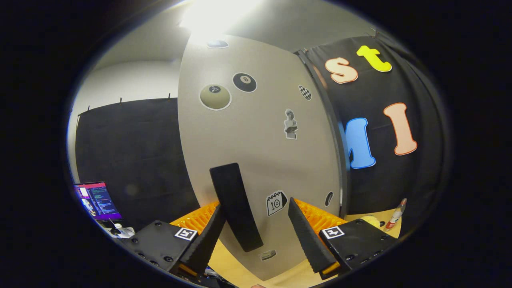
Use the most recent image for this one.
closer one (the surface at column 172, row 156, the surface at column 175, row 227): The surface at column 175, row 227.
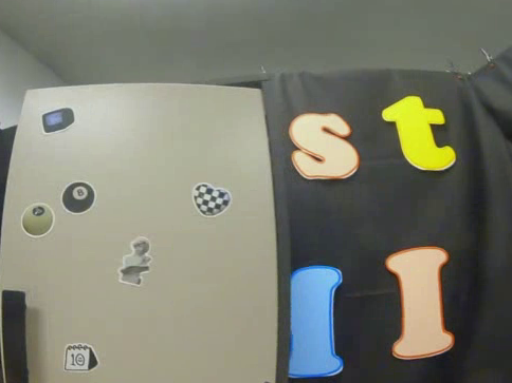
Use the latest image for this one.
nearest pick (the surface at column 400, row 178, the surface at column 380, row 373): The surface at column 380, row 373.
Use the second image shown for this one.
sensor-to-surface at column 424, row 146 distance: 76.9 cm.
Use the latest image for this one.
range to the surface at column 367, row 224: 72.9 cm.
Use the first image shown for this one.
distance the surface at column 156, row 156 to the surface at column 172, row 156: 13.7 cm.
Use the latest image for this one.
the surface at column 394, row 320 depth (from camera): 65.3 cm.
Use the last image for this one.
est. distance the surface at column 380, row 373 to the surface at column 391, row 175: 49.6 cm.
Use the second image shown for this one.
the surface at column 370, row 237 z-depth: 72.0 cm.
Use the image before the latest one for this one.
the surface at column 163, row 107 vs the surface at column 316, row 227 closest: The surface at column 316, row 227.
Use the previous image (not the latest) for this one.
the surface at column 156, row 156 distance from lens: 78.3 cm.
